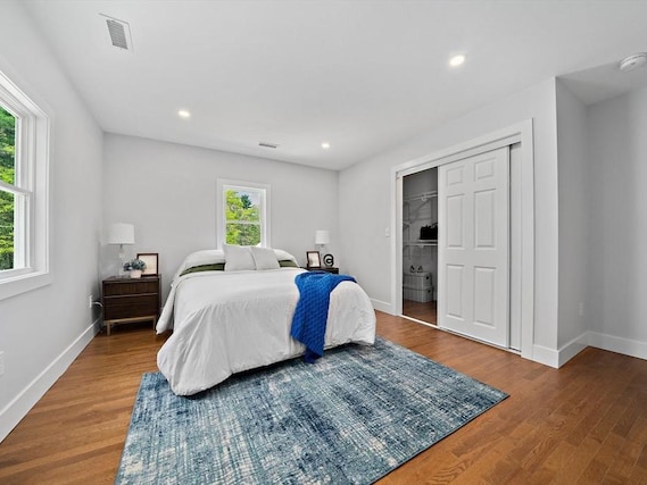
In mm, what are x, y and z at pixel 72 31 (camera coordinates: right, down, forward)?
(-1751, -1472, 1862)

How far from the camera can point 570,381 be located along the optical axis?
211 centimetres

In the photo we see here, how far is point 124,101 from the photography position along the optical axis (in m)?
2.79

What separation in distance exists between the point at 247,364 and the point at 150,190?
118 inches

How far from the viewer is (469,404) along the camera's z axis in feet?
5.86

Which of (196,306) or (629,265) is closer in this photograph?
(196,306)

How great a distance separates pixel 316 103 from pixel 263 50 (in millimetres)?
886

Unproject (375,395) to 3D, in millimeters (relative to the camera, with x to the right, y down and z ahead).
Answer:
(363, 1070, 1879)

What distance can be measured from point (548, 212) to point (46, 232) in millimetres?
4079

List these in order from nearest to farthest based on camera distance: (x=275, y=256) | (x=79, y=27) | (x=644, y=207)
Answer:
(x=79, y=27) → (x=644, y=207) → (x=275, y=256)

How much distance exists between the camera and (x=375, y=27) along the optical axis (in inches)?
72.0

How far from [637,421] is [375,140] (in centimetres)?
353

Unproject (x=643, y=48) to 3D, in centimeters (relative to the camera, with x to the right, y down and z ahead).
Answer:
(237, -144, 202)

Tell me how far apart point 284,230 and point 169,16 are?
3276 mm

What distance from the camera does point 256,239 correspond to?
452 centimetres

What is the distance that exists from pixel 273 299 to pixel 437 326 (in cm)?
228

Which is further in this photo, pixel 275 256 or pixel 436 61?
pixel 275 256

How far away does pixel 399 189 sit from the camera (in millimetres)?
4024

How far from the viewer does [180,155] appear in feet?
13.0

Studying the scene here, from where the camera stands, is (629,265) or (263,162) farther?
(263,162)

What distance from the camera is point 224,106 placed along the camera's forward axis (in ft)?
9.40

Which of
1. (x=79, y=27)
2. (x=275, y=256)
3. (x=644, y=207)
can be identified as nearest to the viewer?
(x=79, y=27)

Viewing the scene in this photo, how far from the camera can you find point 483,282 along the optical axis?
2929mm
